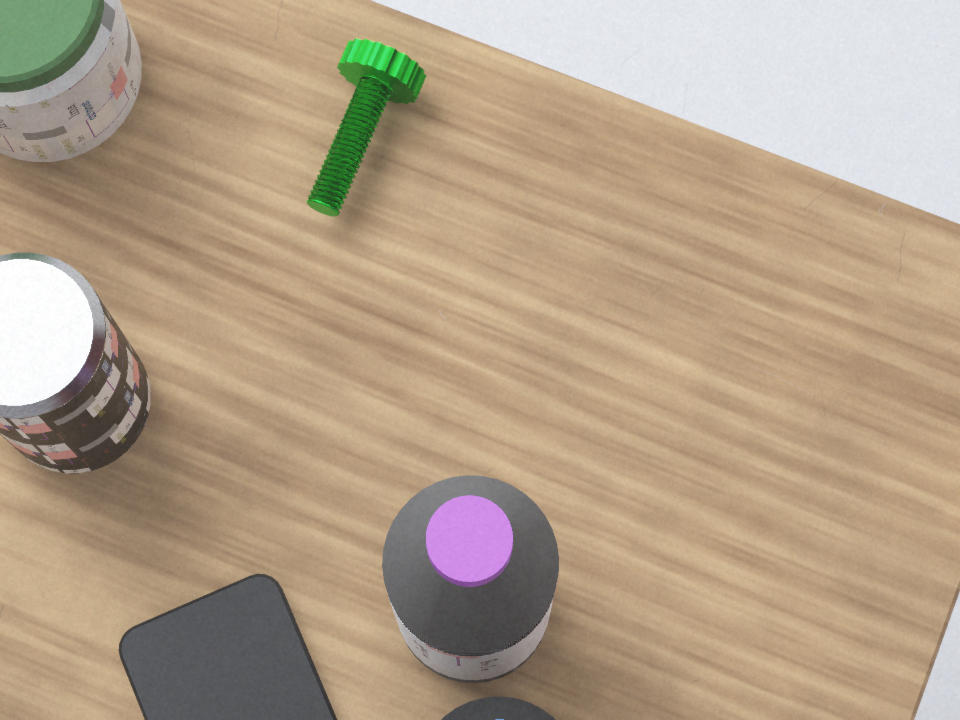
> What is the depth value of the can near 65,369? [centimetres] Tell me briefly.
It's about 81.3 centimetres away.
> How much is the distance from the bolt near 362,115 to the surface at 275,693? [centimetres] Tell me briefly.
It comes to 25.4 centimetres.
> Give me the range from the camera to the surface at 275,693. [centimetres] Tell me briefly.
89.6 centimetres from the camera.
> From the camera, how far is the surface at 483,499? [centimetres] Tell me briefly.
The depth is 73.5 centimetres.
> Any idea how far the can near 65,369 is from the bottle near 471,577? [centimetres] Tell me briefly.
Straight line: 19.0 centimetres.
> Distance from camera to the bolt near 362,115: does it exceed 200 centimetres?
No
